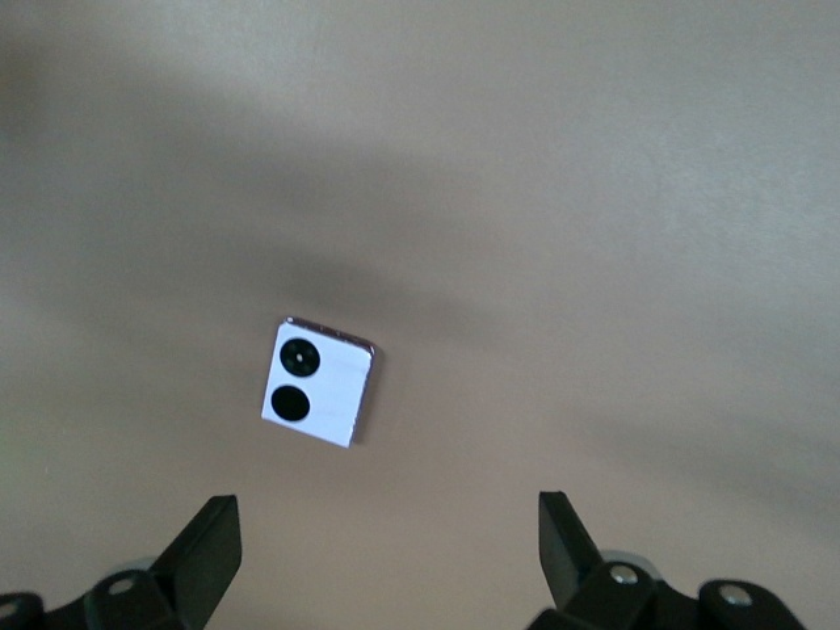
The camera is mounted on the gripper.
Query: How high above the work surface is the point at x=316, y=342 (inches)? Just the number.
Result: 0.7
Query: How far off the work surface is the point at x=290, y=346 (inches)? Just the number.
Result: 0.7
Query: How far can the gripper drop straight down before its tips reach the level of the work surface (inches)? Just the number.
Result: 8.3
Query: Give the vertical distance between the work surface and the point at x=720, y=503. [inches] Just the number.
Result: 0.0
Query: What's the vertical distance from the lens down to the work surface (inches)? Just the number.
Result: 13.6
